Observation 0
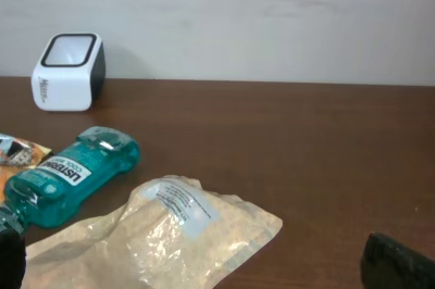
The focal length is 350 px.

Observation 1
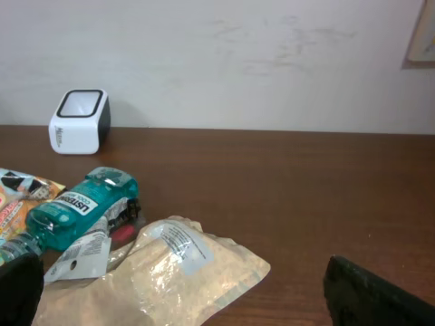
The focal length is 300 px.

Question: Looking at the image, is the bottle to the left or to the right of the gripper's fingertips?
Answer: left

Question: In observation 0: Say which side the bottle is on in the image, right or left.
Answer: left

